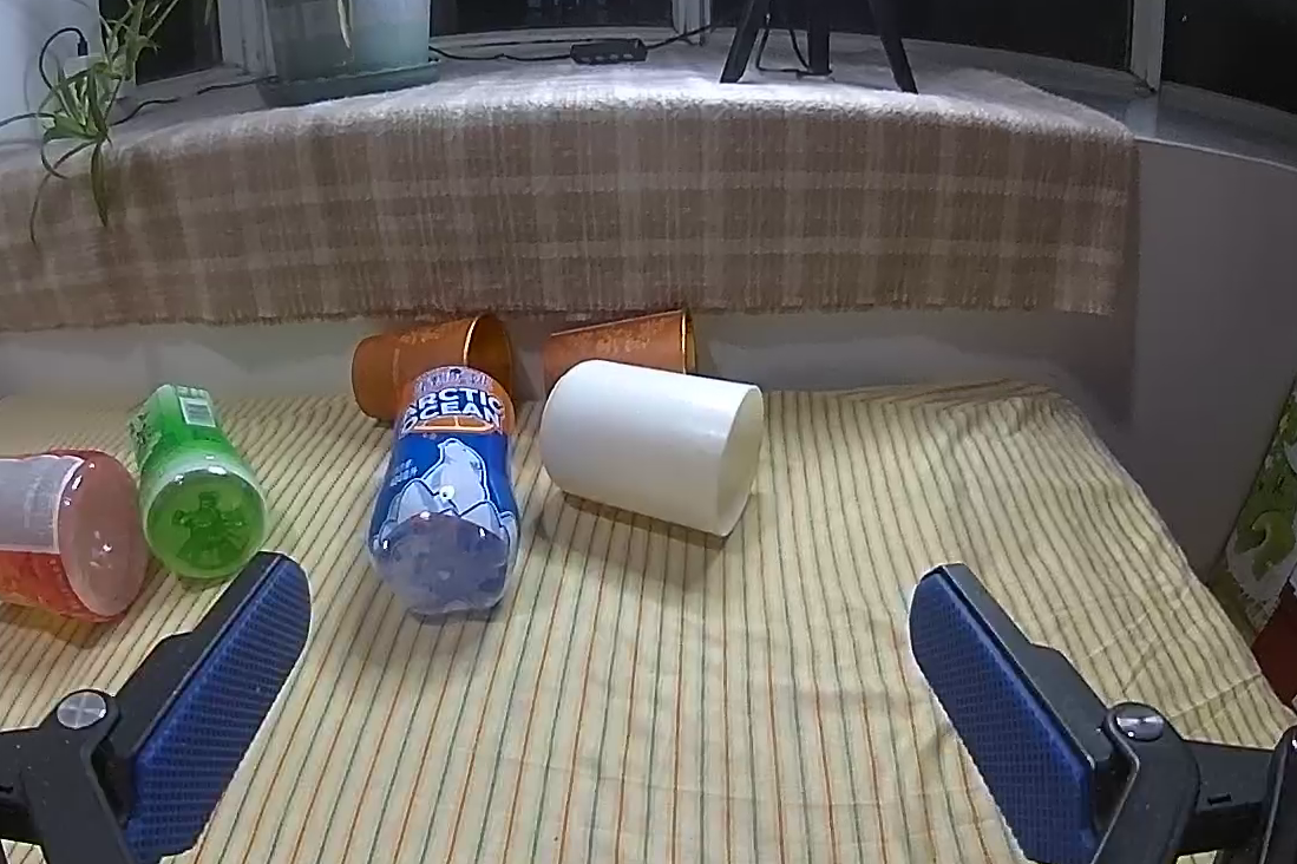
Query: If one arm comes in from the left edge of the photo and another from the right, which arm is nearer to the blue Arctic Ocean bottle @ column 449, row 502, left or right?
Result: left
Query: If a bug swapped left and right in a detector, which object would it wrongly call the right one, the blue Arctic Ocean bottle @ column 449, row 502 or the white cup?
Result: the blue Arctic Ocean bottle
